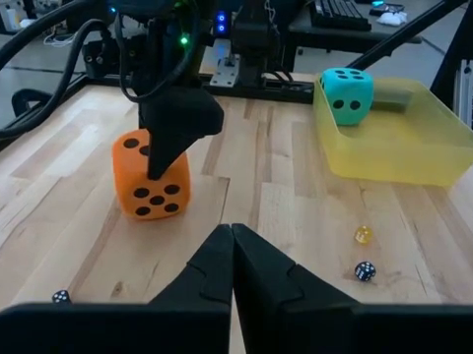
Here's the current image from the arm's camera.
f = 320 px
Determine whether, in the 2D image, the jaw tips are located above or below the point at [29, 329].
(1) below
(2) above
(2) above

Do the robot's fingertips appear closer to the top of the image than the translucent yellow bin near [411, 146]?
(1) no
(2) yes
(1) no

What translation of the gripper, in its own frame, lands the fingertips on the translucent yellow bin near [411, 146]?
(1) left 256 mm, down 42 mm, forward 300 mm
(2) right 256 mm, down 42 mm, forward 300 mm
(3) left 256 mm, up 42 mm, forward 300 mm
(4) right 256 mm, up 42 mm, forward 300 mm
(2) right 256 mm, down 42 mm, forward 300 mm

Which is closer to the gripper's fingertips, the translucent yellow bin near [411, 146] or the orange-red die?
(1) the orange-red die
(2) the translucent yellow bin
(1) the orange-red die

